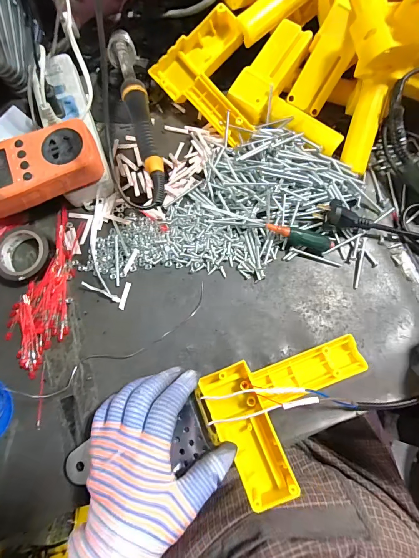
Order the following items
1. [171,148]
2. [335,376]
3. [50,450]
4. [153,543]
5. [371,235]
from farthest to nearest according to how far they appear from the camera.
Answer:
[171,148], [371,235], [50,450], [335,376], [153,543]

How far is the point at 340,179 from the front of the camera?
34.4 centimetres

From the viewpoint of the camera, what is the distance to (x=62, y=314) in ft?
1.078

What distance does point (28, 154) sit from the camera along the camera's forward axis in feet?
0.989

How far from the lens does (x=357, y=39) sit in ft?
0.961

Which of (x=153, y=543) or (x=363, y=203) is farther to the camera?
(x=363, y=203)

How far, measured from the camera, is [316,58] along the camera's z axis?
0.335 m

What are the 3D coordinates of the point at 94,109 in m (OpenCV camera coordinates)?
(-0.150, -0.221, 0.385)

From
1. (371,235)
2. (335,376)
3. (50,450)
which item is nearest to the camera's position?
(335,376)

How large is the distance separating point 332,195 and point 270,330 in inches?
6.52

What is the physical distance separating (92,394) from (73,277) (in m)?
0.125

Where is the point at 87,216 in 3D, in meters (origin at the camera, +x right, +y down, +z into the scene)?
(-0.143, -0.074, 0.350)

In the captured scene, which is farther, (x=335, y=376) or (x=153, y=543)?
(x=335, y=376)

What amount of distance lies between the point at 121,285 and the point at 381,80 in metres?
0.351

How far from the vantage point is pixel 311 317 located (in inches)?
12.74

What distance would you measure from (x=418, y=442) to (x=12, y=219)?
3.961 feet

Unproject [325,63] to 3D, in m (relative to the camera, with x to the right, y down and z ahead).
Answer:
(0.130, -0.244, 0.335)

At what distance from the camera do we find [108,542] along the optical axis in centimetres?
22.4

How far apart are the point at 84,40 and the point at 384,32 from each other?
1.248ft

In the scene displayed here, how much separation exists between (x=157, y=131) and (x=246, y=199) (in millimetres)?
155

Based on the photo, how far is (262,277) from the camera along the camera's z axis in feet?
1.082

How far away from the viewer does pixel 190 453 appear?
0.910 feet
